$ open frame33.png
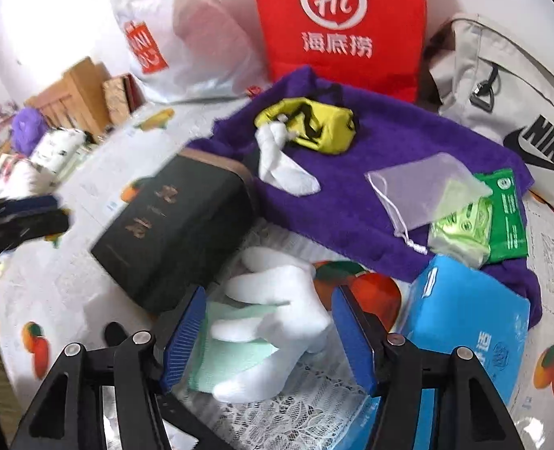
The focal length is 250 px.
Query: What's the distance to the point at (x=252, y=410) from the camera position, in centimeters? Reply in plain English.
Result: Somewhere near 13.5 centimeters.
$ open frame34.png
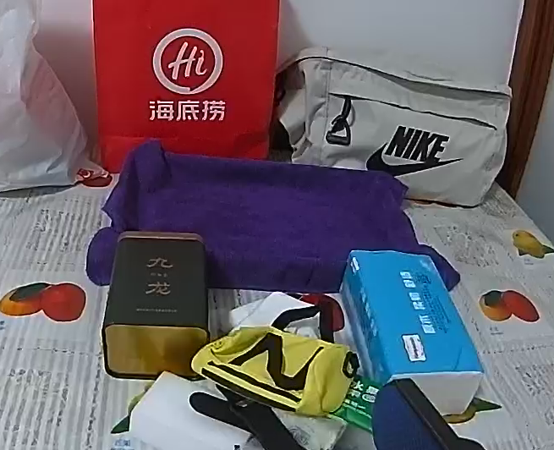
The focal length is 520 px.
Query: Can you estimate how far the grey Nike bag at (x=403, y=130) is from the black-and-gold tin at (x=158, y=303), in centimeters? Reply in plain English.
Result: Somewhere around 43.8 centimeters.
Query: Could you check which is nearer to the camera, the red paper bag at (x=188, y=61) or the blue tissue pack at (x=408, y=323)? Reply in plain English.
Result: That's the blue tissue pack.
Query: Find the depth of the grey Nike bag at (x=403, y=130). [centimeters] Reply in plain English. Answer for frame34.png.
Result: Roughly 68.1 centimeters from the viewpoint.
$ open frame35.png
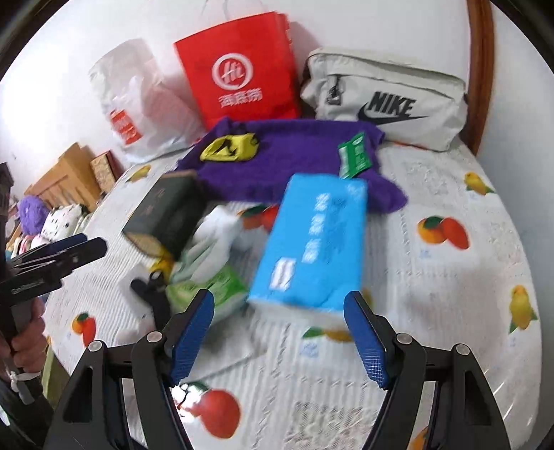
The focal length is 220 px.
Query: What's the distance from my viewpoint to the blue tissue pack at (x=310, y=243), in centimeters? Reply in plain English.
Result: About 18.4 centimeters from the camera.
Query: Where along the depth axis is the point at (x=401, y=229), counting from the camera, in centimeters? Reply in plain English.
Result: Close to 24.4 centimeters.
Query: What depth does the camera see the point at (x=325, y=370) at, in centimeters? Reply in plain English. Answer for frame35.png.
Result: It's roughly 16.1 centimeters from the lens.
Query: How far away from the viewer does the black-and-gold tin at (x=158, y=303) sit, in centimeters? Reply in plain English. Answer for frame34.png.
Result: About 38.3 centimeters from the camera.
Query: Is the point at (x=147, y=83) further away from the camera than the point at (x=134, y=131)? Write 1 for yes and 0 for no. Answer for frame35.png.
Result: 0
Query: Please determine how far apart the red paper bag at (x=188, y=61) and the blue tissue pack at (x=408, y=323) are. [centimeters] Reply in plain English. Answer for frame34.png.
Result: Somewhere around 40.4 centimeters.
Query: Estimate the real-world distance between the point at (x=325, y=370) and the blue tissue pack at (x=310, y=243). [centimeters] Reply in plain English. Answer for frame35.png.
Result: Approximately 11.6 centimeters.
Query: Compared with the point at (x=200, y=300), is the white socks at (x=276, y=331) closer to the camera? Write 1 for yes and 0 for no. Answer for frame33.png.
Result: 0
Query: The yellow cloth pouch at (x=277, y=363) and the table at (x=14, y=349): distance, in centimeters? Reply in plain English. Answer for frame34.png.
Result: About 22.4 centimeters apart.
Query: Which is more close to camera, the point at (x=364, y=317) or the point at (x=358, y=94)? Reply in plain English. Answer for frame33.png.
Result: The point at (x=364, y=317) sits closer.
